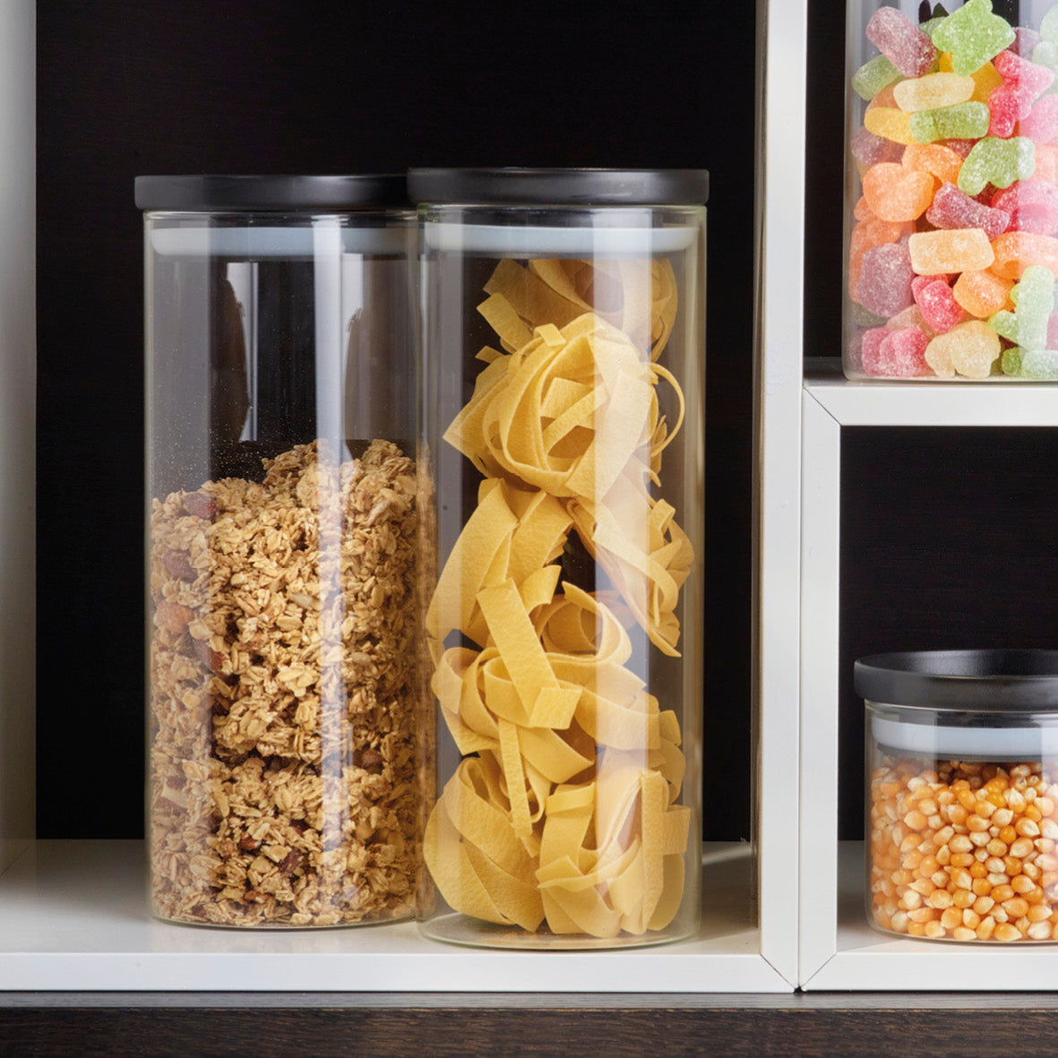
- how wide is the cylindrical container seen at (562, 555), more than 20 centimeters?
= no
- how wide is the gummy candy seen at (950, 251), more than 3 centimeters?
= no
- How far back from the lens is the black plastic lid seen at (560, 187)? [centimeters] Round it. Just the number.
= 76
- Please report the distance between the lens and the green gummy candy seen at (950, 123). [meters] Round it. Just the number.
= 0.76
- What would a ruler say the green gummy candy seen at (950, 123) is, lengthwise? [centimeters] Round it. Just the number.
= 3
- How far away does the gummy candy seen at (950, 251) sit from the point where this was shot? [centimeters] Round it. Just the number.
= 76
